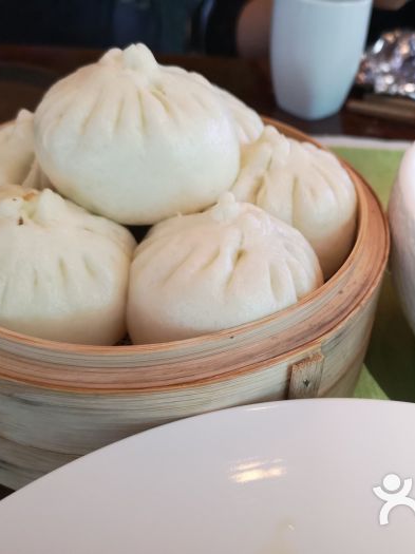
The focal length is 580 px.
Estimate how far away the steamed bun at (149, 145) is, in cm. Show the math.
Edges: (33, 133), (237, 133)
True span: about 7.8 cm
Apparent span = 237 - 33 = 204 px
Distance from the camera = focal length * true span / apparent span = 580 * 7.8 / 204 = 22.2 cm
